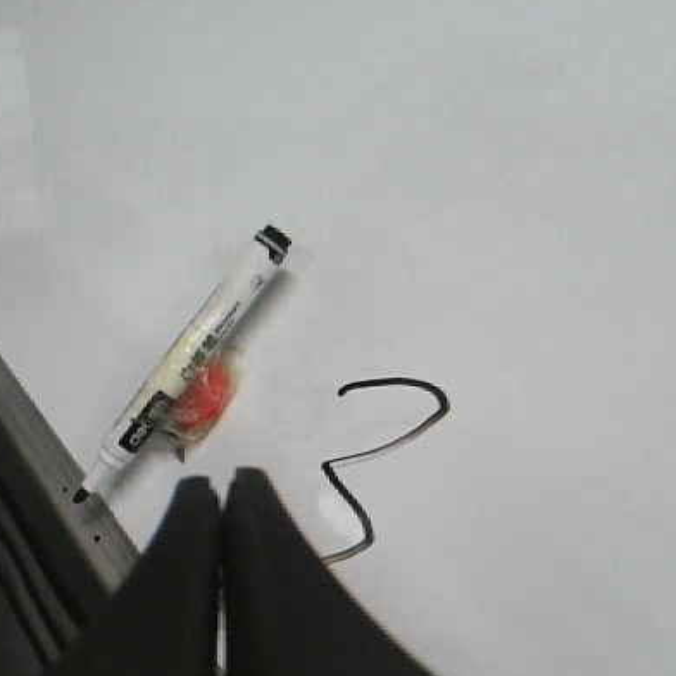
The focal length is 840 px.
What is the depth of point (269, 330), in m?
0.350
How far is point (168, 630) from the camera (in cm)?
7.5
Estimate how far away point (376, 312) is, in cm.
32.4
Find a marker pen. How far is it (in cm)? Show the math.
Position in the image: (262, 259)
Opposite edges: (77, 500), (281, 233)
Span in pixels = sqrt((281 - 77)^2 + (500 - 233)^2) = 336 px
Actual span ≈ 13.7 cm
Depth = focal length * actual span / span in pixels = 840 * 13.7 / 336 = 34.2 cm
